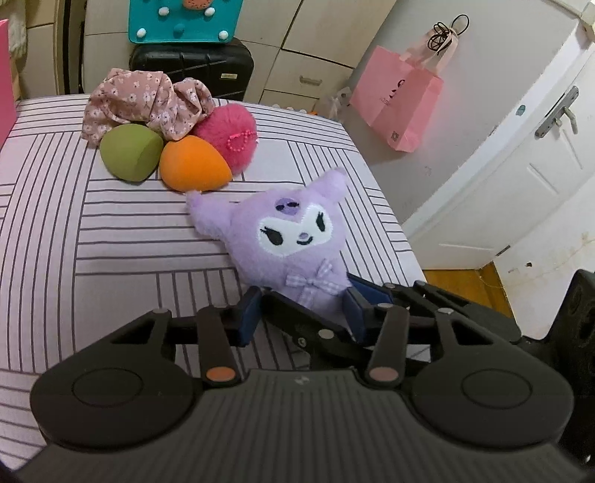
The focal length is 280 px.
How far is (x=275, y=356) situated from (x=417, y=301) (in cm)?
9.0

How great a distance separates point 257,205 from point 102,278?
10.3 cm

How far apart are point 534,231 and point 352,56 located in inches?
51.24

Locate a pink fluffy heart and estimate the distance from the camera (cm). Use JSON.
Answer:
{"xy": [231, 138], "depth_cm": 18.9}

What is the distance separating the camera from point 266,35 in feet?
2.517

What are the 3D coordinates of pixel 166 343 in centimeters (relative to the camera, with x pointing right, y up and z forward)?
(-4.1, -3.5, 7.3)

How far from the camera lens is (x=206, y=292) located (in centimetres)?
15.4

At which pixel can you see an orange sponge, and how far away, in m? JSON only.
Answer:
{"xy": [193, 164], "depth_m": 0.166}

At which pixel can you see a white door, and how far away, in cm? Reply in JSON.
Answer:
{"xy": [521, 167], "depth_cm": 66.4}

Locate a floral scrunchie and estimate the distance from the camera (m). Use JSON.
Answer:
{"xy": [149, 100], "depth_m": 0.144}

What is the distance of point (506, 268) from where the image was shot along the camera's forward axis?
4.179 ft

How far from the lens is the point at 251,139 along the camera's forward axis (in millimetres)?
203

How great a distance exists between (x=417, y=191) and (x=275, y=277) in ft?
2.429

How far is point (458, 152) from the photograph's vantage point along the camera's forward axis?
2.081 ft

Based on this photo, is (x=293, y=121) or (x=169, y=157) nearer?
(x=169, y=157)

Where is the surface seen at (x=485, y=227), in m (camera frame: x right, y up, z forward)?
(0.786, 0.008, 0.984)

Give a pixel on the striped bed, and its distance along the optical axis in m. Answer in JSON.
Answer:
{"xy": [74, 242], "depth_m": 0.130}

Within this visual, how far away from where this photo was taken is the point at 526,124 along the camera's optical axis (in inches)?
19.95

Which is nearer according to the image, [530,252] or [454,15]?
[454,15]

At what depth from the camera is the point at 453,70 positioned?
0.603 meters

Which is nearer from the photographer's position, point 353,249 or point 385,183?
point 353,249

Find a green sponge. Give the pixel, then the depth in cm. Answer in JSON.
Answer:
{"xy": [130, 152], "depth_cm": 15.2}

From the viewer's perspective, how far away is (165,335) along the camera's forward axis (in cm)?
7.4
